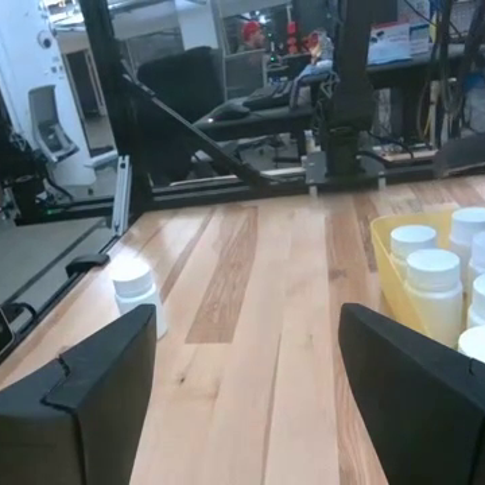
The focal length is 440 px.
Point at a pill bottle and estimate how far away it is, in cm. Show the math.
Pixel: (431, 283)
Opposite edges: (410, 298), (462, 298)
Apparent span = 462 - 410 = 52 px
Real span ≈ 3.6 cm
Depth = focal length × real span / apparent span = 440 × 3.6 / 52 = 30.5 cm
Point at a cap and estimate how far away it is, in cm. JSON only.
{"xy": [414, 237], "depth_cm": 35.7}
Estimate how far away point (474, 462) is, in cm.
6.1
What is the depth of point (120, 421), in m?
0.077
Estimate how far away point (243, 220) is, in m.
0.676
